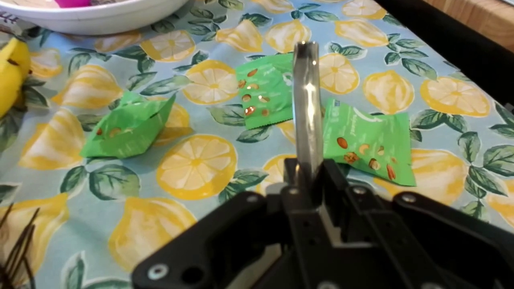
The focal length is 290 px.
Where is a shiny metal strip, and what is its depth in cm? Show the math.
Position in the image: (307, 96)
Edge pixels: (292, 111), (320, 109)
Span in the image = sqrt((320 - 292)^2 + (111 - 109)^2) = 28 px
Real span ≈ 1.5 cm
Depth = focal length * real span / span in the image = 290 * 1.5 / 28 = 15.5 cm
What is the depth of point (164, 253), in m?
0.090
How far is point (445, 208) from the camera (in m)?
0.114
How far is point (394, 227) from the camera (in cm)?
9.6
